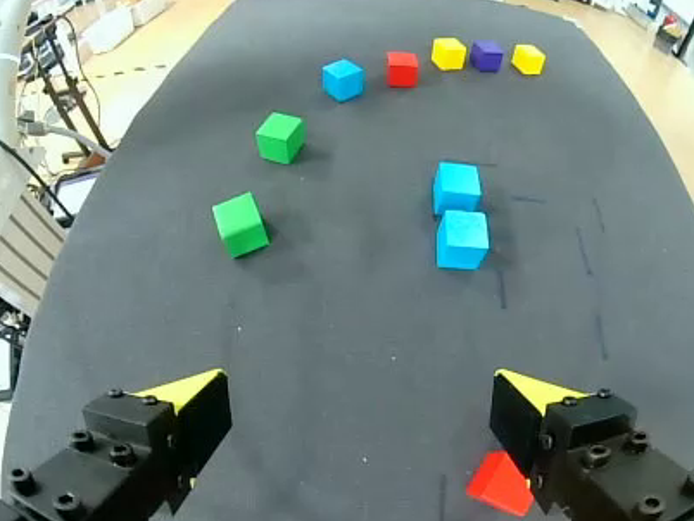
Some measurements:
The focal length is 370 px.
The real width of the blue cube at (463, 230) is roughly three centimetres.
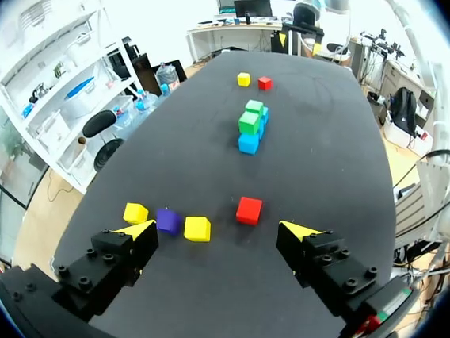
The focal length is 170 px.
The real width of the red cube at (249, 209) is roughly three centimetres.
